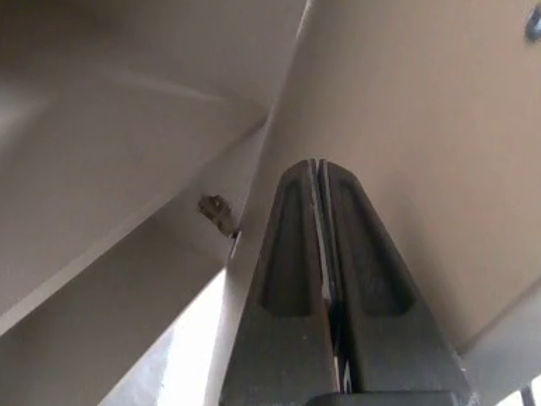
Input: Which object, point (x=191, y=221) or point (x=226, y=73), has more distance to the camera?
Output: Point (x=191, y=221).
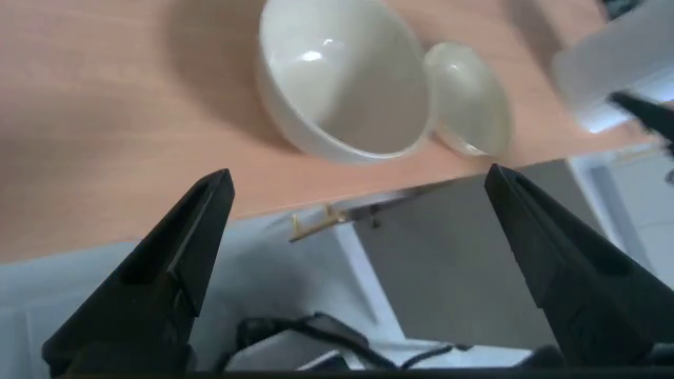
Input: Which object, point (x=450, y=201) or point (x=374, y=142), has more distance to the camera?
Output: Point (x=450, y=201).
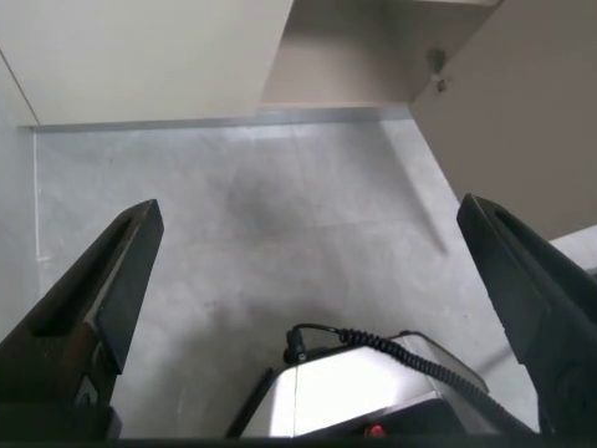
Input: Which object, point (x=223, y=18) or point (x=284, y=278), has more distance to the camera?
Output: Point (x=284, y=278).
